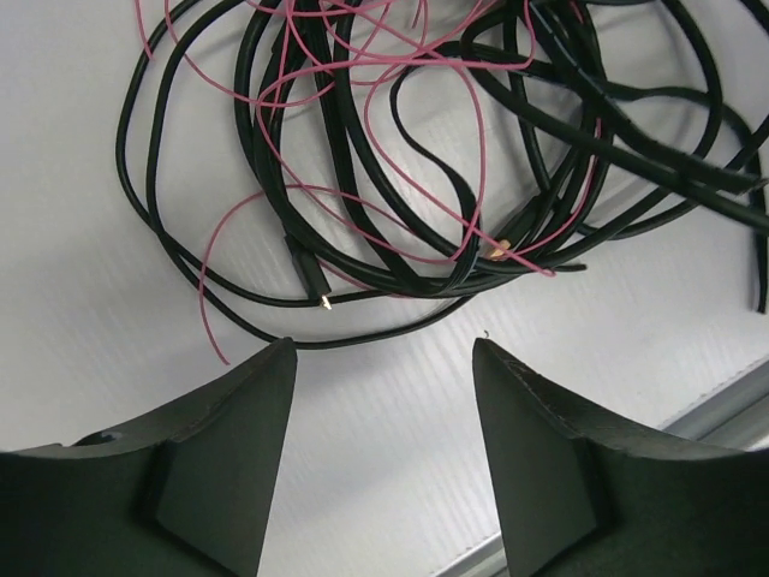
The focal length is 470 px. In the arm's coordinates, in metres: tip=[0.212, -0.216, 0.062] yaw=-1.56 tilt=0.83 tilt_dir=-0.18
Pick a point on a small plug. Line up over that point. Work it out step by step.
Small plug: at (316, 285)
Going straight down, the gripper lands at: (345, 336)
Gap right in the image ≈ -0.012 m
Gap up in the image ≈ 0.022 m
Image right, in the arm's axes = (cos(yaw), sin(yaw)) = (cos(-1.56), sin(-1.56)) = (0.011, -1.000)
Image up, in the arm's axes = (-sin(yaw), cos(yaw)) = (1.000, 0.011)
Move = gap right × image right + gap up × image up = -0.012 × (0.011, -1.000) + 0.022 × (1.000, 0.011) = (0.022, 0.012) m
Target = tip + move = (0.212, -0.216) + (0.022, 0.012) = (0.234, -0.204) m
Length of the move = √(0.022² + 0.012²) = 0.025 m
Already lined up (within 0.02 m)? 0.025 ≥ 0.02, so no
